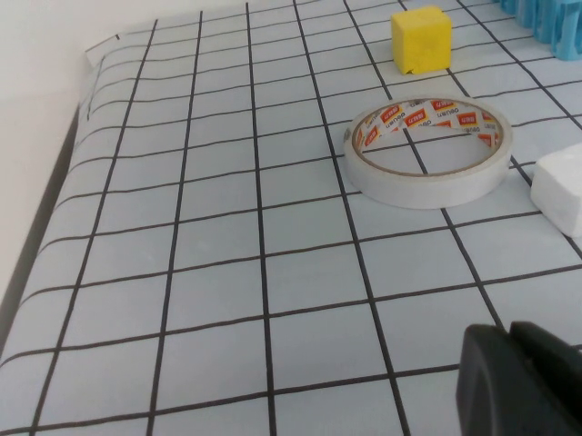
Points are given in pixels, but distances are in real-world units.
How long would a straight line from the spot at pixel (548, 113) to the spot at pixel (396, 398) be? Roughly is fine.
23 centimetres
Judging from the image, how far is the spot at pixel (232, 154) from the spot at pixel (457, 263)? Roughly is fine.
17 centimetres
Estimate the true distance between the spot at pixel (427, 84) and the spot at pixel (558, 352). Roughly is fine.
34 centimetres
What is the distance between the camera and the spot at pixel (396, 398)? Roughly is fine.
22 centimetres
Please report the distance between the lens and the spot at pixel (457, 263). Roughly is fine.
27 centimetres
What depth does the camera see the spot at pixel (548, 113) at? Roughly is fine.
36 centimetres
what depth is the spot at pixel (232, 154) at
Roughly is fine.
38 centimetres
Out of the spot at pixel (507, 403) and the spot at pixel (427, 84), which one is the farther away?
The spot at pixel (427, 84)
